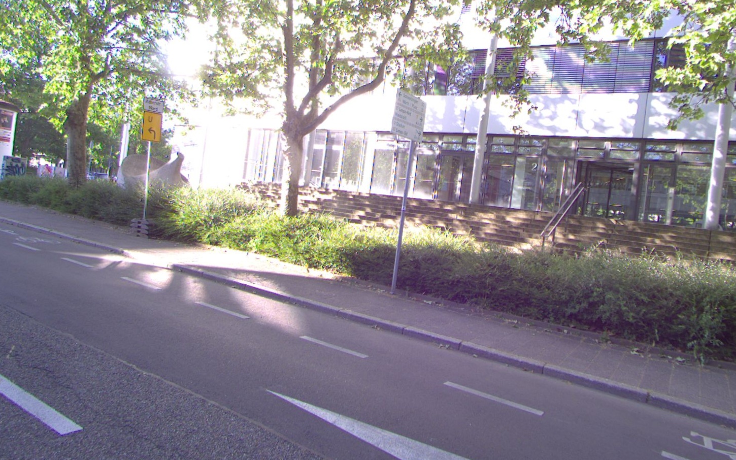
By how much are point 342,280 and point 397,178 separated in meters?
17.6

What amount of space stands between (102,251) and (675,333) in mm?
11127

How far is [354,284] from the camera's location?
9954 mm

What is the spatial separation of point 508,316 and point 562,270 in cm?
117

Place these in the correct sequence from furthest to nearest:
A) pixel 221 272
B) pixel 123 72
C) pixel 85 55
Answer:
pixel 123 72, pixel 85 55, pixel 221 272

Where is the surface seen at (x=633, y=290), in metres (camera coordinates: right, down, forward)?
(4.05, 0.89, 7.44)

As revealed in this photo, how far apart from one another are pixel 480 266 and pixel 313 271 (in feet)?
11.8

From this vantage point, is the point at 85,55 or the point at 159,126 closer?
the point at 159,126

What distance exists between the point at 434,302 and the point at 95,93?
16.5 m

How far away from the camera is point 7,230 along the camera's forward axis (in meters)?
12.9

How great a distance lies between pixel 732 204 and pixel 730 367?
48.5 m

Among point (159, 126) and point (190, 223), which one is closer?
point (190, 223)

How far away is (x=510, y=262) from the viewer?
894cm

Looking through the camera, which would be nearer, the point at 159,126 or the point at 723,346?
the point at 723,346

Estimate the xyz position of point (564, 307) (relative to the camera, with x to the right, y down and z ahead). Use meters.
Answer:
(3.11, 1.19, 7.80)

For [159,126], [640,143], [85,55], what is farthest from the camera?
[640,143]

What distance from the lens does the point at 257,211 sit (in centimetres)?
1353

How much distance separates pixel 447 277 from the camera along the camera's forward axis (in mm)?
9010

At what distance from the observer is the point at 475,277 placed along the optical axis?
8744 millimetres

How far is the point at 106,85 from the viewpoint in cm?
2254

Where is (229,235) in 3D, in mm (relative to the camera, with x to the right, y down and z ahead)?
(-3279, 116, 12176)

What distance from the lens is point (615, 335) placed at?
24.1 ft

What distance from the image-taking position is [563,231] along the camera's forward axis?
15216 millimetres
